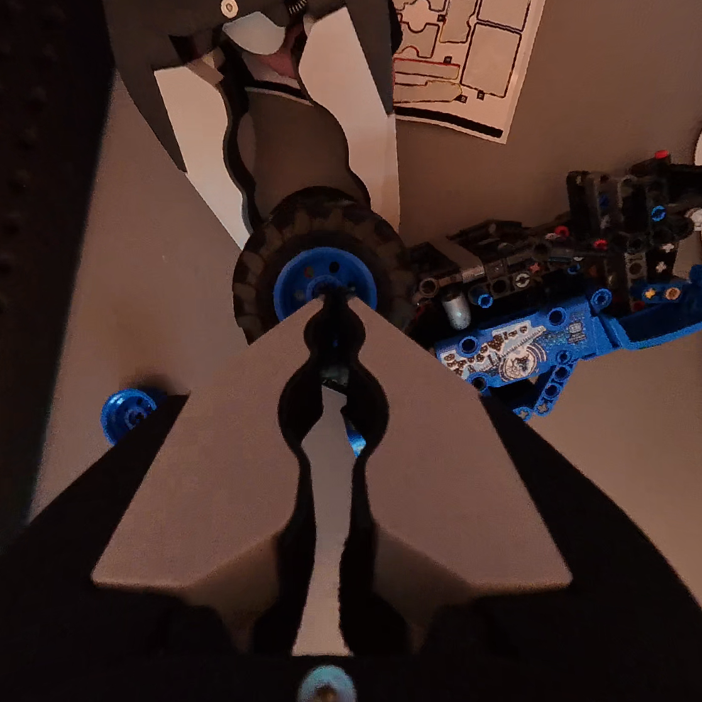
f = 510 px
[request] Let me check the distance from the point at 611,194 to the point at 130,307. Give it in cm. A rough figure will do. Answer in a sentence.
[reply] From the point at 611,194 to the point at 130,307 it is 23 cm.
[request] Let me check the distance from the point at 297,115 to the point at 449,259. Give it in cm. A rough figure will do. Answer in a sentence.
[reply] From the point at 297,115 to the point at 449,259 it is 13 cm.
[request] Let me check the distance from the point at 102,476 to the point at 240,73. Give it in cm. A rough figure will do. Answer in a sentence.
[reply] From the point at 102,476 to the point at 240,73 it is 25 cm.
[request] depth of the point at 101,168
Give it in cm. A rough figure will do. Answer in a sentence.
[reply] The point at 101,168 is at a depth of 27 cm.
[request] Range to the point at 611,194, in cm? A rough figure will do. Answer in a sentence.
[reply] The scene depth at the point at 611,194 is 19 cm.
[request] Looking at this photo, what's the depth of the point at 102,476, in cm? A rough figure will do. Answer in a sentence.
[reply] The estimated depth of the point at 102,476 from the camera is 8 cm.
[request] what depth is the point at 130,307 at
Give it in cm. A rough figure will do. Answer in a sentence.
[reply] From where the picture was taken, the point at 130,307 is about 27 cm away.
